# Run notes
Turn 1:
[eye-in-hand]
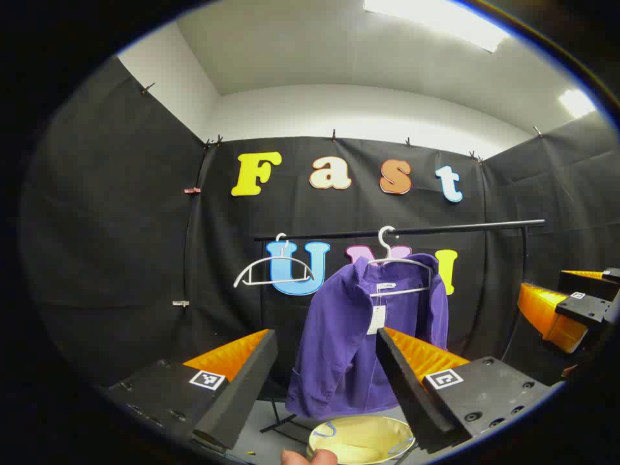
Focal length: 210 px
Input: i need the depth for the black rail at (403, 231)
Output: Approx. 19.3 inches
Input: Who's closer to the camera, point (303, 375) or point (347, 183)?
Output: Point (303, 375)
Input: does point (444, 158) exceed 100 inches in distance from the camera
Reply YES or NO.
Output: NO
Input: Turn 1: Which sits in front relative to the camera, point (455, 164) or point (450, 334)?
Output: Point (450, 334)
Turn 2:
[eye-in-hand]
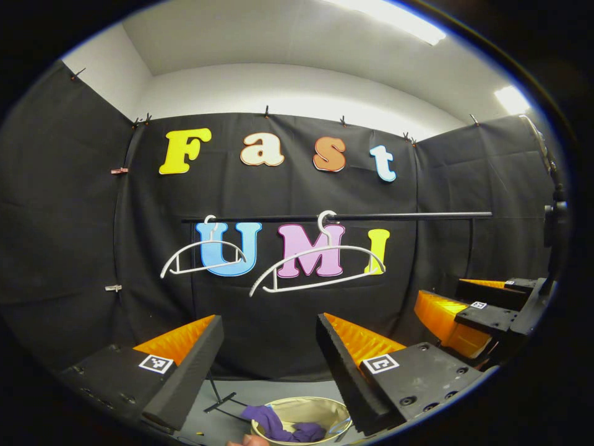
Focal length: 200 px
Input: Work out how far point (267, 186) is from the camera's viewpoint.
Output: Approx. 39.9 inches
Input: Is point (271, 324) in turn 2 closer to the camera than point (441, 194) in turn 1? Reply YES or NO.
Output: YES
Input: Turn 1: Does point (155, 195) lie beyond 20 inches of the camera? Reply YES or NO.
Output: YES
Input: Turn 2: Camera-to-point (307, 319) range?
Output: Approx. 38.1 inches
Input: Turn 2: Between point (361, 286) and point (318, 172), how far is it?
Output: Approx. 30.9 inches
